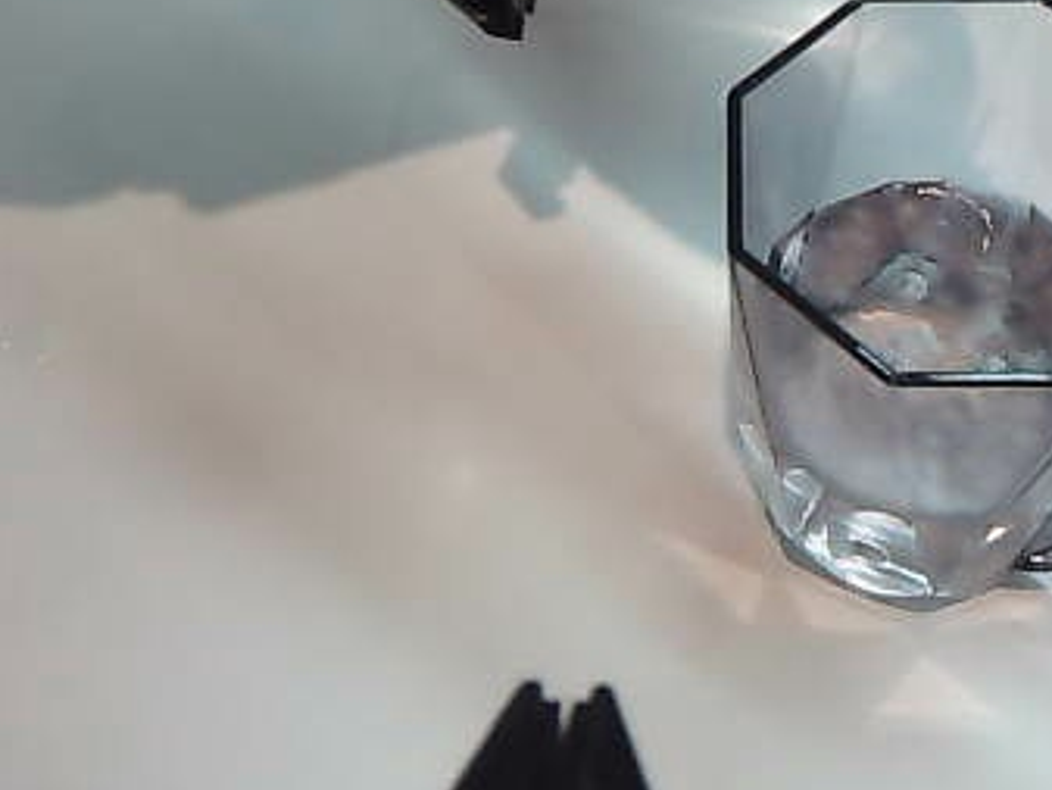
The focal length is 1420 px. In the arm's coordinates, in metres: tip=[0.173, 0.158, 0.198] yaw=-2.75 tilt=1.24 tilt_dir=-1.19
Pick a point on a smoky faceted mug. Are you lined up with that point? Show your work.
Smoky faceted mug: pixel (972, 295)
Going straight down, the gripper lands: below the image
Offset right in the image: about 0.068 m
Offset up in the image: about 0.145 m
Image right, in the arm's axes = (cos(yaw), sin(yaw)) = (cos(-2.75), sin(-2.75)) = (-0.924, -0.382)
Image up, in the arm's axes = (-sin(yaw), cos(yaw)) = (0.382, -0.924)
Move = offset right * image right + offset up * image up = 0.068 * (-0.924, -0.382) + 0.145 * (0.382, -0.924) = (-0.007, -0.160) m
Goal = tip + move = (0.173, 0.158) + (-0.007, -0.160) = (0.166, -0.002) m
Distance to move = sqrt((-0.007)^2 + (-0.160)^2) = 0.160 m
Lined up (within 0.02 m)? 0.160 >= 0.02, so no
